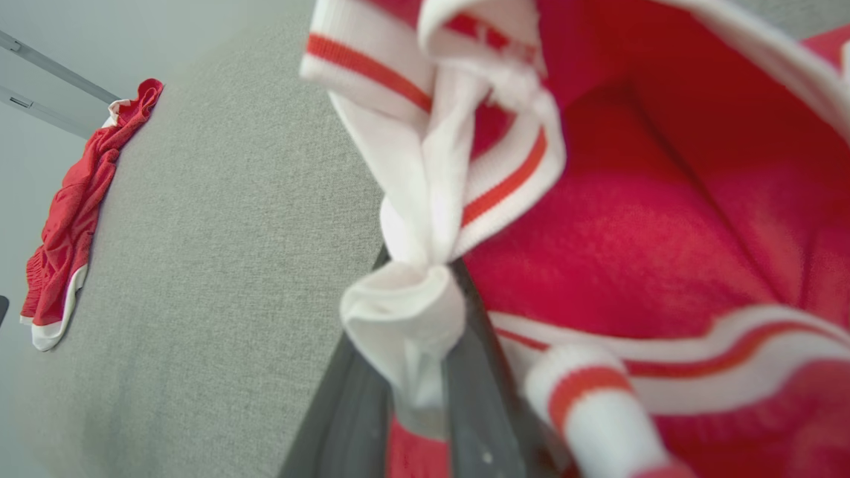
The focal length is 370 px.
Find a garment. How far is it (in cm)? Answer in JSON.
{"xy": [59, 259], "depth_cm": 36.3}
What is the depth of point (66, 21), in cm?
82.7
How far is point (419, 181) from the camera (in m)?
0.078
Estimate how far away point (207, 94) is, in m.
0.376
